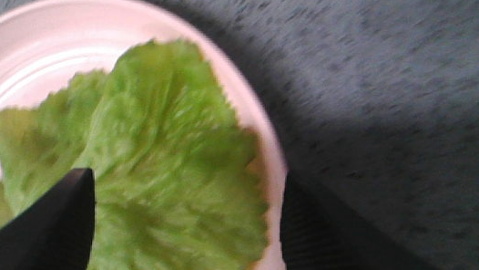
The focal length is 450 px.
tool tip to the pink plate along axis ... 106 mm.
the pink plate lateral side ... Left.
